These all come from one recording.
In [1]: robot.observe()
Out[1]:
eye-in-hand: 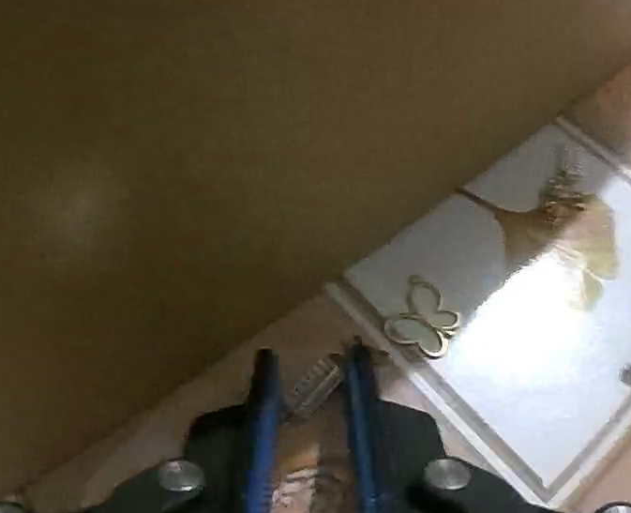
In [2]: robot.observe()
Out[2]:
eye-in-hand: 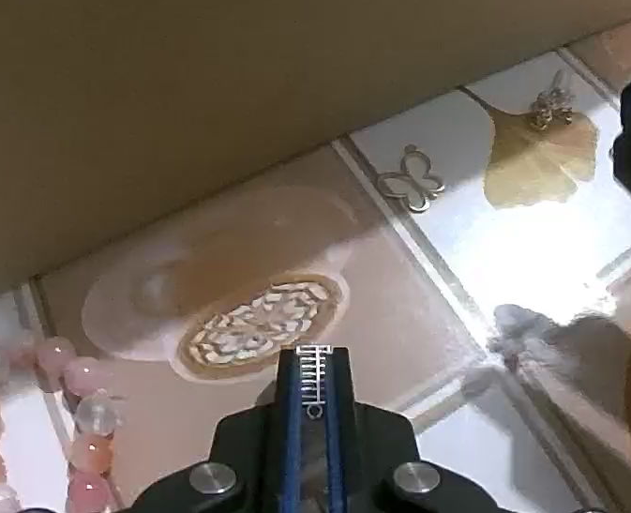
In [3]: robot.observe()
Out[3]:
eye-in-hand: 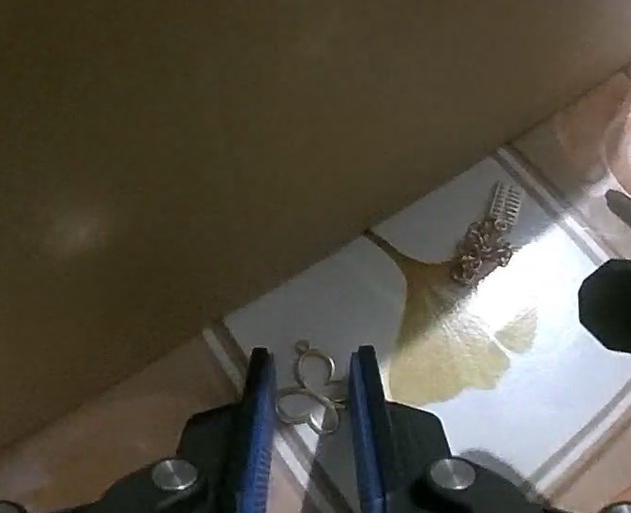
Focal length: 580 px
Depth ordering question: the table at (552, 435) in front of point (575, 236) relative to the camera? yes
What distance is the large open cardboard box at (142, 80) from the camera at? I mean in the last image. 63 mm
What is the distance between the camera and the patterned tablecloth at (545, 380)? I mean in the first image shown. 129 mm
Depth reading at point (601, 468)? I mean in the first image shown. 115 mm
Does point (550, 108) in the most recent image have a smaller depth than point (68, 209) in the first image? no
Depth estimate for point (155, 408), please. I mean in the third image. 129 mm
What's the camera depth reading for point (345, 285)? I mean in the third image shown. 143 mm
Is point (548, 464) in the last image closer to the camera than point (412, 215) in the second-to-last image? yes
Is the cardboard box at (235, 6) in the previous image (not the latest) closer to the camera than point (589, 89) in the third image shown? yes
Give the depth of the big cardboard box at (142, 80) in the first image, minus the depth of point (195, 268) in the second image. -81 mm
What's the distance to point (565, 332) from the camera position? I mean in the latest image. 136 mm
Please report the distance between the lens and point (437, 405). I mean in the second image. 129 mm
